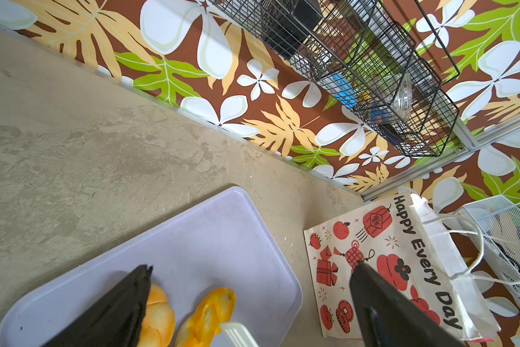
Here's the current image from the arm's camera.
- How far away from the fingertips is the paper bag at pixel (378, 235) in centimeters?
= 38.9
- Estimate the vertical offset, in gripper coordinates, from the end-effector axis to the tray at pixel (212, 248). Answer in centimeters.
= down by 21.9
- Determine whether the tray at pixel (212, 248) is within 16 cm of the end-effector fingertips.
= No
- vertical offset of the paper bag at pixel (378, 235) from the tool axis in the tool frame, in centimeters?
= down by 21.1
